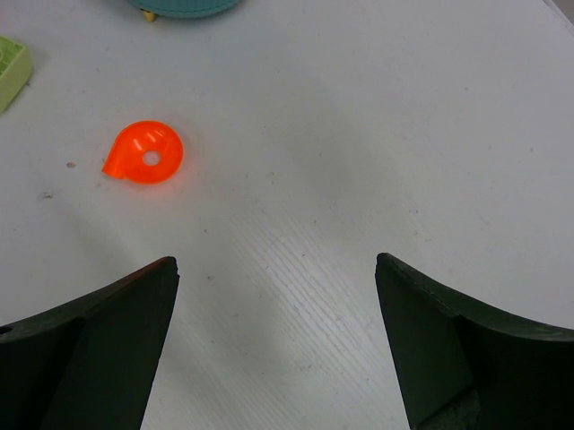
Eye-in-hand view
Is the point at (453, 59) nearer to the camera than the point at (426, 375), or the other way round?

point at (426, 375)

what is distance between the point at (453, 59) and the point at (384, 107)
Give it in centimeters. Number only.

9.8

What's the distance from my viewpoint to the point at (65, 278)? Give it in centimeters. Number only.

23.8

Give me the depth of the point at (232, 97). Give it in centimeters. Number only.

28.9

